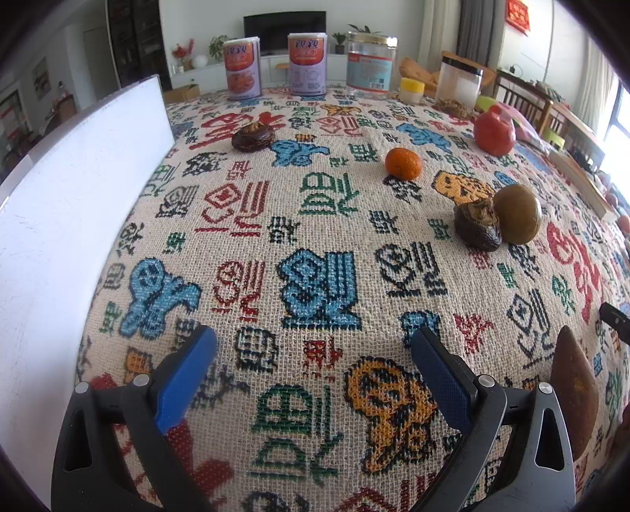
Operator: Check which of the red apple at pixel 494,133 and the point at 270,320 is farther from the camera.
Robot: I'd go with the red apple at pixel 494,133.
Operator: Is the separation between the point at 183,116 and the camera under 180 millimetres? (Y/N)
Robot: N
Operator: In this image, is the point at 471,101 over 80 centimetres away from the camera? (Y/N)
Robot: N
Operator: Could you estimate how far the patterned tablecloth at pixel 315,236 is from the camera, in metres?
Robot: Roughly 0.153 metres from the viewpoint.
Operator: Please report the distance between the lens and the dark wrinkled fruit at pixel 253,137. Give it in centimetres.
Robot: Somewhere near 20.9 centimetres.
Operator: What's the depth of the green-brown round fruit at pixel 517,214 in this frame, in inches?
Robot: 5.1 inches from the camera.
